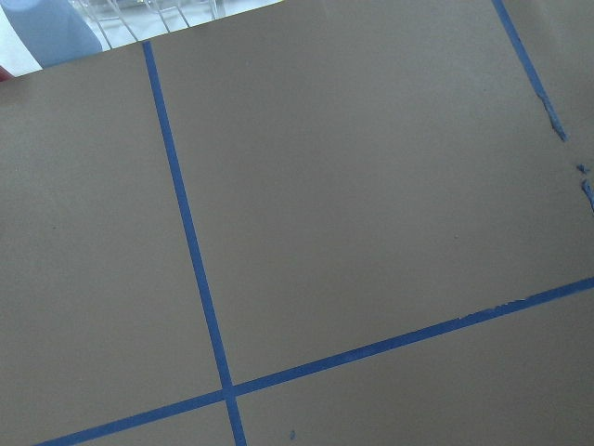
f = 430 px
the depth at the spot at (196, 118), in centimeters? 47.7 centimeters
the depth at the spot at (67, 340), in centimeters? 43.0 centimeters
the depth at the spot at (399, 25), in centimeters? 49.2 centimeters
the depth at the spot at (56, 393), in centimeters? 41.9 centimeters
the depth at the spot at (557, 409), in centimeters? 39.9 centimeters
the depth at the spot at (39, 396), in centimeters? 41.9 centimeters
